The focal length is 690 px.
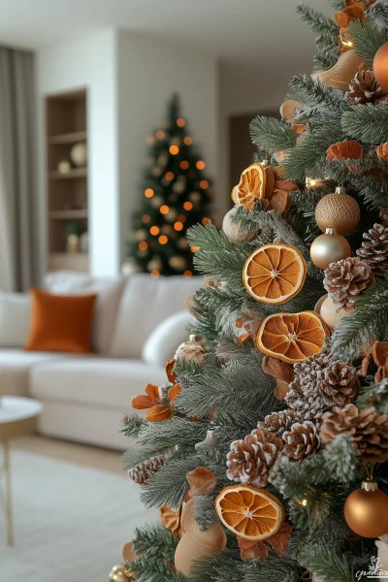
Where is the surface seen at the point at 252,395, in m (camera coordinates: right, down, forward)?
(0.09, 0.16, 1.08)

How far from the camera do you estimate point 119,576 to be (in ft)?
4.27

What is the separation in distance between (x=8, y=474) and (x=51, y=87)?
5.09 meters

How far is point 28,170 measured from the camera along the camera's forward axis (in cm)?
694

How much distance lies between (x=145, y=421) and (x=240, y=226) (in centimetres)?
39

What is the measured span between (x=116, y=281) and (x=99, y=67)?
2.75m

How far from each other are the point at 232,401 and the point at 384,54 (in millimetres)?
551

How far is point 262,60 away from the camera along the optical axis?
7180 mm

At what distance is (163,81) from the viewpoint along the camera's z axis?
659 centimetres

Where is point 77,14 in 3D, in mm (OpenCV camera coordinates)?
(-961, -2277, 5684)

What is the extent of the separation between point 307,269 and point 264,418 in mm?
237

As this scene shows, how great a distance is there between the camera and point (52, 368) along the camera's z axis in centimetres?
387

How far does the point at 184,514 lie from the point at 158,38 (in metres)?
5.94

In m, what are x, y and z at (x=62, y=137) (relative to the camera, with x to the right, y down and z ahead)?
(-1.31, -1.53, 6.87)

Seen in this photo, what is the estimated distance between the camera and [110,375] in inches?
143

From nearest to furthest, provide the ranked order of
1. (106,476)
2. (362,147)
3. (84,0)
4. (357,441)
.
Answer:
(357,441), (362,147), (106,476), (84,0)

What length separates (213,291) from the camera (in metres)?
1.14

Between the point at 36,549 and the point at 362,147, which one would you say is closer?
the point at 362,147

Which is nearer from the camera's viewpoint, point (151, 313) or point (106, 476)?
point (106, 476)

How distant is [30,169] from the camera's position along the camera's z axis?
22.9 ft

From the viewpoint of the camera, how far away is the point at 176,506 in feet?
3.68

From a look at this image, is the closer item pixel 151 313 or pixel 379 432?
pixel 379 432

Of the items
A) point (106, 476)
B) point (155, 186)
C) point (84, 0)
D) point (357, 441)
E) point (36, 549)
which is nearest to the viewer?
point (357, 441)
